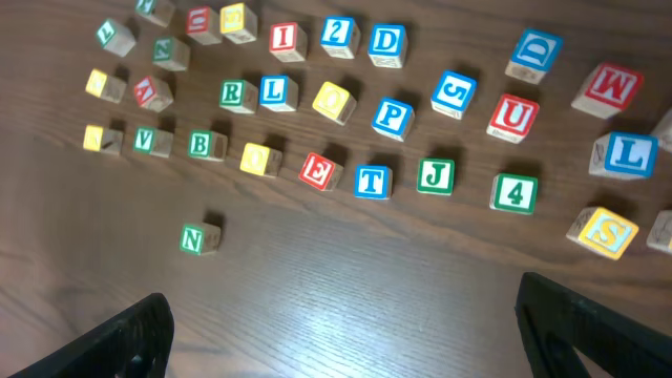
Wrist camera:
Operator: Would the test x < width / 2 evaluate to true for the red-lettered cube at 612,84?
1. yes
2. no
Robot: 2.
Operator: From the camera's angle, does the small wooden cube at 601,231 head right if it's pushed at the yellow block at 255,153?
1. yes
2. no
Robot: 2.
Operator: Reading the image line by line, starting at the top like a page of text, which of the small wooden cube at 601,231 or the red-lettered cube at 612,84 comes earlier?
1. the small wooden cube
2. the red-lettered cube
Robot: 2.
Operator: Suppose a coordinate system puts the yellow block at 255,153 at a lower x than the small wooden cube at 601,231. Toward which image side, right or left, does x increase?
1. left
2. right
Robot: 2.
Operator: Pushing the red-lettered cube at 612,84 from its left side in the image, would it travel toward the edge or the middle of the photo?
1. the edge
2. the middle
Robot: 1.
